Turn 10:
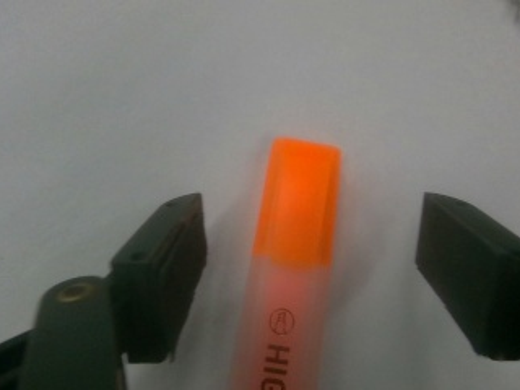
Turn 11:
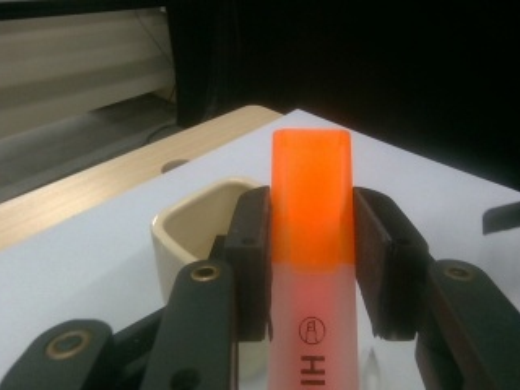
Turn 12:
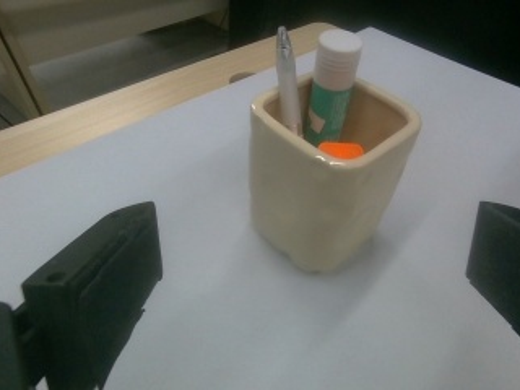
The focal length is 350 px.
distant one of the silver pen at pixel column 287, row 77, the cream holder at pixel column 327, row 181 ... silver pen
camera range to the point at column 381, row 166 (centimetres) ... 18.5
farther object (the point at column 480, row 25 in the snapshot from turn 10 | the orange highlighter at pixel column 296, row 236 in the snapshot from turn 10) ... point at column 480, row 25 in the snapshot from turn 10
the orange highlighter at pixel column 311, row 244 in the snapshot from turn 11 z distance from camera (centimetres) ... 8.9
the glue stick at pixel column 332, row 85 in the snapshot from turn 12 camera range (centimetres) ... 20.6
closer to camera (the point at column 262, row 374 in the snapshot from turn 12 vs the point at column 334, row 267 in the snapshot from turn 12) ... point at column 262, row 374 in the snapshot from turn 12
